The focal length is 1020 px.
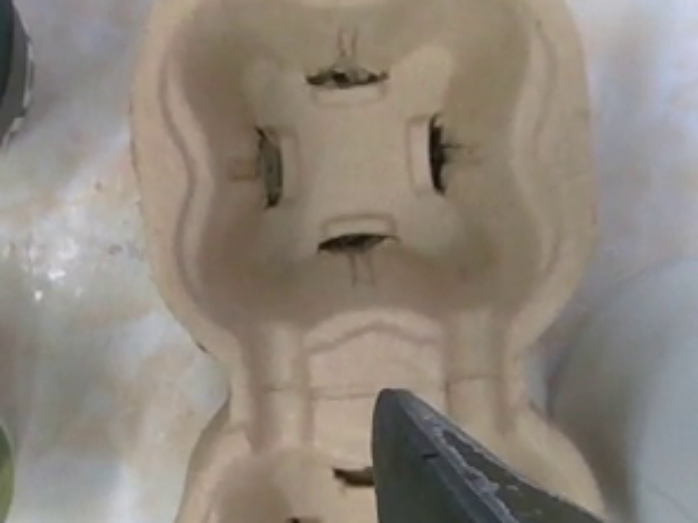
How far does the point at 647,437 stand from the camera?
262 mm

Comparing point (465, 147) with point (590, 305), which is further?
point (590, 305)

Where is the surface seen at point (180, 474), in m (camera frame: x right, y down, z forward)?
(-0.055, 0.069, 0.328)

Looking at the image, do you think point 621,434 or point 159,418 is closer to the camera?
point 621,434

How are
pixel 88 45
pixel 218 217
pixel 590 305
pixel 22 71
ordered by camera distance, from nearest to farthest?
pixel 218 217 → pixel 22 71 → pixel 88 45 → pixel 590 305

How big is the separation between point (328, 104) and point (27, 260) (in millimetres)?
112

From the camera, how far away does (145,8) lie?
12.35 inches

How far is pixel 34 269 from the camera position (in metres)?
0.317

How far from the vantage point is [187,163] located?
0.796 feet

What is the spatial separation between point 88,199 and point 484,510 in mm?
241

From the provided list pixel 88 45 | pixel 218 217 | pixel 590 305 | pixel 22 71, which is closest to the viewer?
pixel 218 217

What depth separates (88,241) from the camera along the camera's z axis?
31.8 centimetres

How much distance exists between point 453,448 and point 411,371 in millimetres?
128

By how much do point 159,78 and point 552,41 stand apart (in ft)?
0.300

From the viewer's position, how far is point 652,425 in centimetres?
26.1

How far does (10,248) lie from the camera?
0.316 metres

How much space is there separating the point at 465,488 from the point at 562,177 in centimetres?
15.1

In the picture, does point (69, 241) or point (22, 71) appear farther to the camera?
point (69, 241)

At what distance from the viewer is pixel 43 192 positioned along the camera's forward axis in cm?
31.5

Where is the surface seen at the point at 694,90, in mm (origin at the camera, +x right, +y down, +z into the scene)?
(106, -53, 334)

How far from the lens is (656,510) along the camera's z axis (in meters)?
0.249

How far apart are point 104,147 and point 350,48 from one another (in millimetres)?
93

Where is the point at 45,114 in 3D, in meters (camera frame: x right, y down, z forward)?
(-0.096, -0.047, 0.313)
